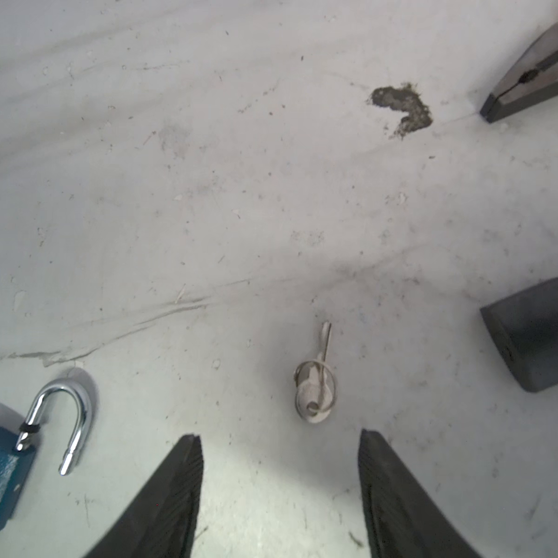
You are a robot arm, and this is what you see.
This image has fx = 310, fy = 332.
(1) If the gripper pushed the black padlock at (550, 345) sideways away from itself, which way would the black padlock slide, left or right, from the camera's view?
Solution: Right.
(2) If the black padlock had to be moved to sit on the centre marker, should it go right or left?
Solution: Left.
